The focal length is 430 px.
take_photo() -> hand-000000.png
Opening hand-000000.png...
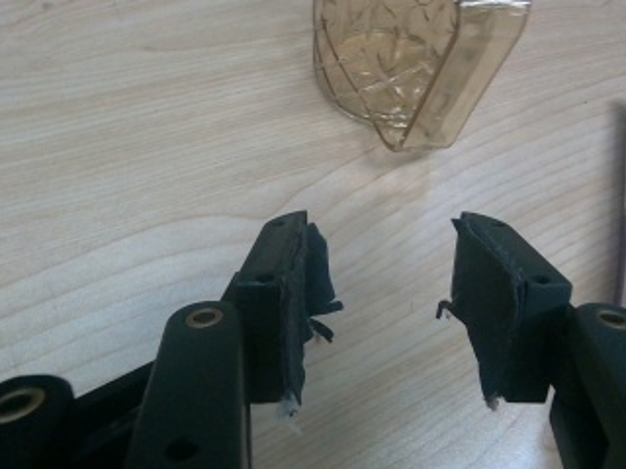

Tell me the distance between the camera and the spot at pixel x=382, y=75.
about 16.7cm

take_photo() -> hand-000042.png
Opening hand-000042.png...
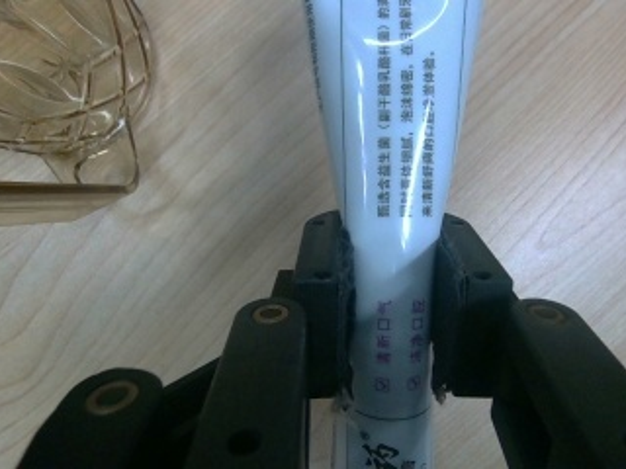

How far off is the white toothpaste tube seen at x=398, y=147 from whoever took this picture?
about 8.3cm

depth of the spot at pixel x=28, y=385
about 16.4cm

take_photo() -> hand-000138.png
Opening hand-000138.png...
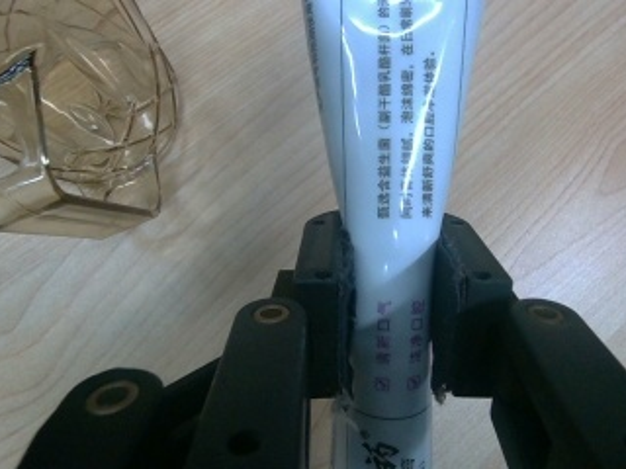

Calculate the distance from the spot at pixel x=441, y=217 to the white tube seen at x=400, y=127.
about 2.2cm

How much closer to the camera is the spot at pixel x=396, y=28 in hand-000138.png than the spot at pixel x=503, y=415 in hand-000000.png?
6.4cm

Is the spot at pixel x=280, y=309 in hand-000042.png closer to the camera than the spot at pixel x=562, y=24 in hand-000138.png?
yes

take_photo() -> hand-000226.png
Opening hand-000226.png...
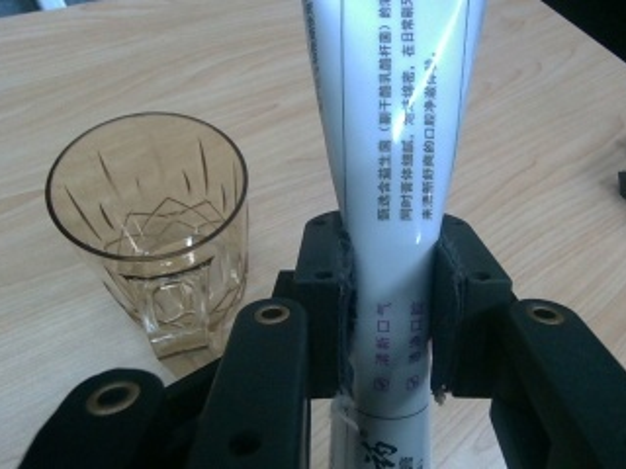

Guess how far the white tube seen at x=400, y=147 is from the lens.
about 8.3cm

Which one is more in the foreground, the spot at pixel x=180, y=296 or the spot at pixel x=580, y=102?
the spot at pixel x=180, y=296

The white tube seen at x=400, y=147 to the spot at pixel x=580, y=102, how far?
about 42.8cm

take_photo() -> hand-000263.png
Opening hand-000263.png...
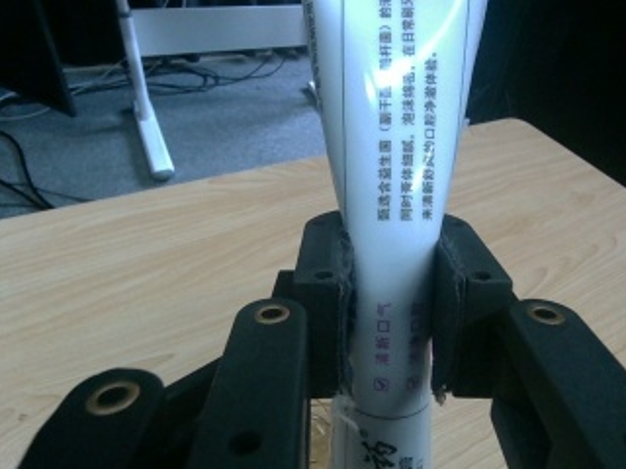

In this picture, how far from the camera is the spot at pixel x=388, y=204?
about 8.7cm

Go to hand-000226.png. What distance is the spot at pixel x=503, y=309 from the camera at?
about 7.4cm

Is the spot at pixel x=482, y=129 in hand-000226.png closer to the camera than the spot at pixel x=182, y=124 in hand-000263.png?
yes

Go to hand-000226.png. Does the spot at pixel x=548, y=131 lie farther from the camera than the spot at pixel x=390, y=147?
yes

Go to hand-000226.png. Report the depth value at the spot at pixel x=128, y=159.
about 21.3cm

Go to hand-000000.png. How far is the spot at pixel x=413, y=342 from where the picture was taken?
about 15.0cm

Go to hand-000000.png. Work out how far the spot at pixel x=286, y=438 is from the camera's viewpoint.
about 13.6cm

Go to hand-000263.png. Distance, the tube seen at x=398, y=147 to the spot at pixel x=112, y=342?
about 30.2cm

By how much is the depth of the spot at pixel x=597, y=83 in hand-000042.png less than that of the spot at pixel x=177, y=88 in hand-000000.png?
4.7cm

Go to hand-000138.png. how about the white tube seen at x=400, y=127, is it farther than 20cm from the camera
no

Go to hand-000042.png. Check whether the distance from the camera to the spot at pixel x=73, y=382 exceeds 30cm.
no

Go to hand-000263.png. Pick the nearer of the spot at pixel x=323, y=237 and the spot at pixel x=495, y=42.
the spot at pixel x=323, y=237

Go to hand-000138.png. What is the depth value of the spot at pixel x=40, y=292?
about 18.2cm

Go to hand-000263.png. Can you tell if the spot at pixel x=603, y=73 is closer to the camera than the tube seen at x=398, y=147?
no

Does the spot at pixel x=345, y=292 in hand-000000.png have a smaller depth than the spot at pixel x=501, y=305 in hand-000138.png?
no

